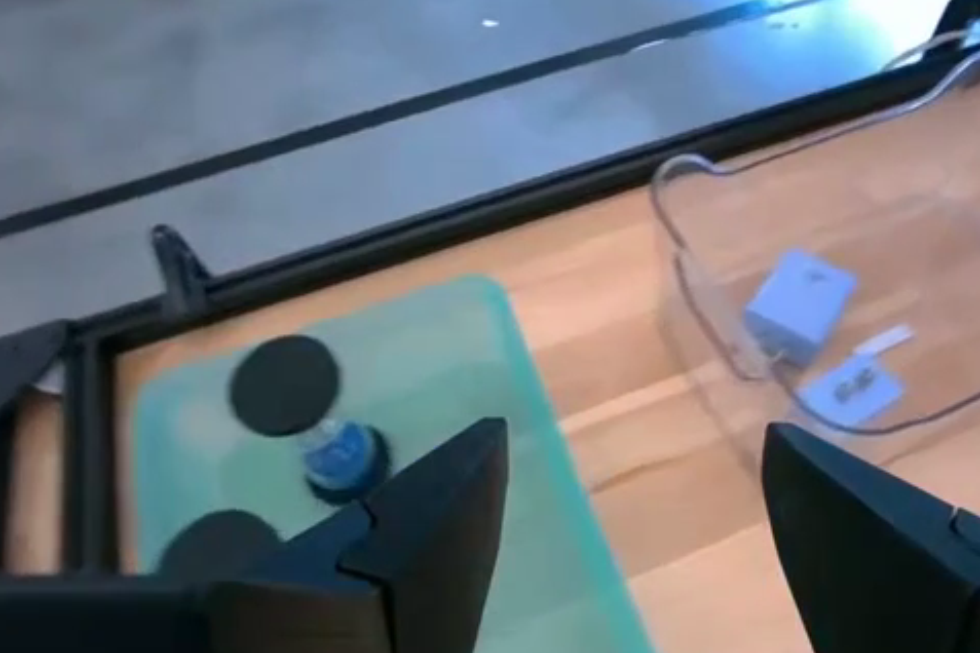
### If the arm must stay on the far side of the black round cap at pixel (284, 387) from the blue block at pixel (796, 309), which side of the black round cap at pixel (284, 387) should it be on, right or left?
left

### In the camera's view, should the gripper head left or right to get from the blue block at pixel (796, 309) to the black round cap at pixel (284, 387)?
left

